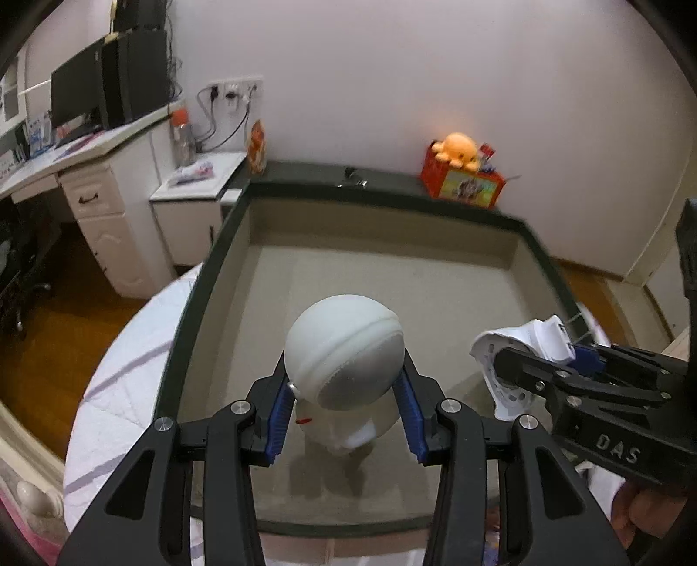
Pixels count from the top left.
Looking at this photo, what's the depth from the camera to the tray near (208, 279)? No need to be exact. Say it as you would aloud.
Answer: one hundred forty-seven millimetres
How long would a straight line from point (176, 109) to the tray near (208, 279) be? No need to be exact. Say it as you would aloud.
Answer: one thousand one hundred twenty-eight millimetres
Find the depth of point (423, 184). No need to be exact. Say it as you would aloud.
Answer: one thousand ninety-three millimetres
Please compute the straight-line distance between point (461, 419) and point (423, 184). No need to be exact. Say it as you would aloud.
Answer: one thousand one hundred eighty-three millimetres
